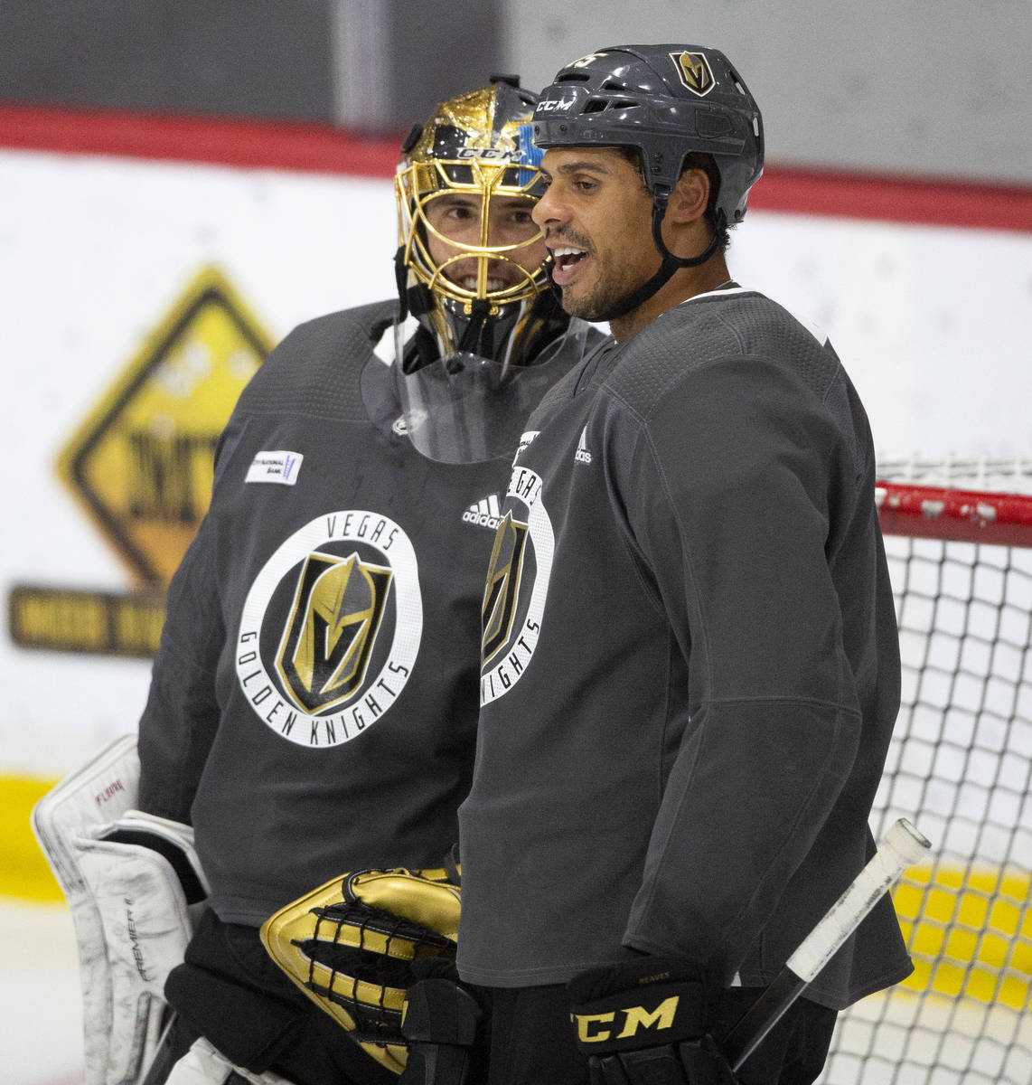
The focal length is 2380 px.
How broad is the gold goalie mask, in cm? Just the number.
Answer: 20
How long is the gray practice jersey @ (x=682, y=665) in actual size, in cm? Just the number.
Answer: 71
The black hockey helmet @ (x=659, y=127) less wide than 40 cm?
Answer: Yes
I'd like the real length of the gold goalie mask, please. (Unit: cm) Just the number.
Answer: 50
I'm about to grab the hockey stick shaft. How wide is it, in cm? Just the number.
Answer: 3
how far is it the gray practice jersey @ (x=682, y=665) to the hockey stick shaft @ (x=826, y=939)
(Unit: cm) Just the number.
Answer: 33
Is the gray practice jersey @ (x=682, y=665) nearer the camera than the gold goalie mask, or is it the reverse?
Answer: gray practice jersey
